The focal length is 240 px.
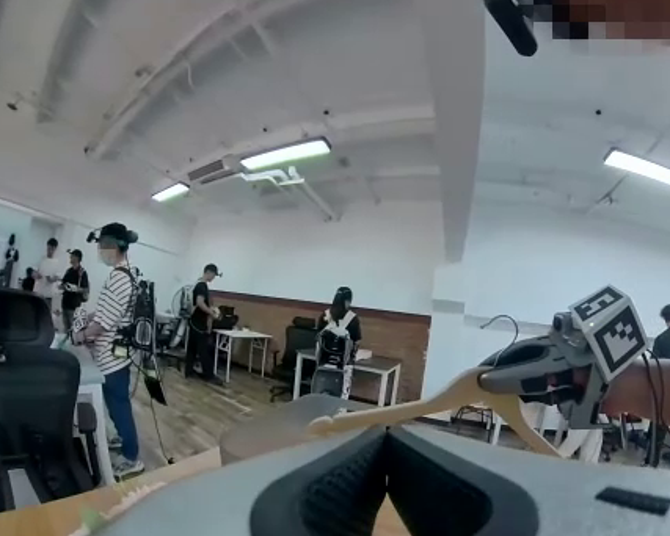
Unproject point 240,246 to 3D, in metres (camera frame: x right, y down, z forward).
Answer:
(-1.844, -0.441, 4.688)

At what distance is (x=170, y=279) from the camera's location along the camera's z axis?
195.67 inches

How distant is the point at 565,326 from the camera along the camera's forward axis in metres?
0.185

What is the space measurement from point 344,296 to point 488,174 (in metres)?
2.408

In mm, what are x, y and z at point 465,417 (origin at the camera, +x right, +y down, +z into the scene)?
(1630, 1900, 2331)

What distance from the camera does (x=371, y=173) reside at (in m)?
3.162

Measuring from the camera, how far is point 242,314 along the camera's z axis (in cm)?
431.2

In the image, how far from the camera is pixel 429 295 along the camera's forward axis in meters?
3.013

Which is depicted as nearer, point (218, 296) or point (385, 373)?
point (385, 373)

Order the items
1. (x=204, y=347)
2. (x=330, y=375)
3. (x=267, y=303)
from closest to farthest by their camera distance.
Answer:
(x=330, y=375)
(x=204, y=347)
(x=267, y=303)

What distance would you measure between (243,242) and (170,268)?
77.85 inches

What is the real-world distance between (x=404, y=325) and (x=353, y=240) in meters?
1.503

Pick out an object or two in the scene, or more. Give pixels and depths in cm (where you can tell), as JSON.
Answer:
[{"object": "hanger", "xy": [408, 409]}, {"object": "container", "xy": [269, 425], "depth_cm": 42.6}]

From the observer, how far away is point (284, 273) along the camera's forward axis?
408.1 cm

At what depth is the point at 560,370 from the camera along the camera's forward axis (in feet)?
0.505

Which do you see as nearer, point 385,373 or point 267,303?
point 385,373

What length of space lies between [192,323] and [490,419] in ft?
14.561

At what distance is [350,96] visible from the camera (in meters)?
2.259
